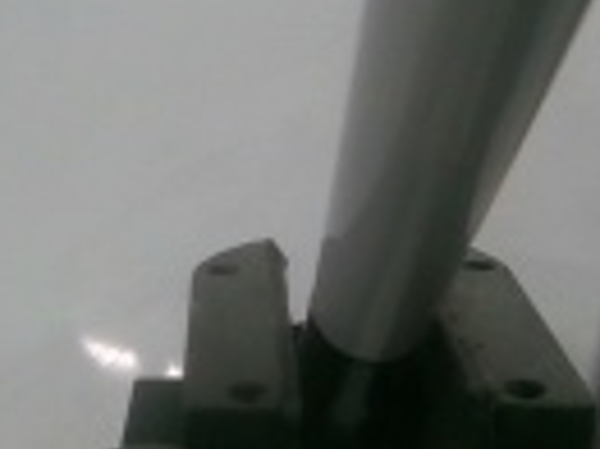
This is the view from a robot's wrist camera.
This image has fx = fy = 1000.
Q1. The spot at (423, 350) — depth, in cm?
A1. 8.9

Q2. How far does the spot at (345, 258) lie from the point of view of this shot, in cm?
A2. 7.8

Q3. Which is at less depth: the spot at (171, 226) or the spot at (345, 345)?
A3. spot at (345, 345)

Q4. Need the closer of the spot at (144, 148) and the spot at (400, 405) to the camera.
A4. spot at (400, 405)

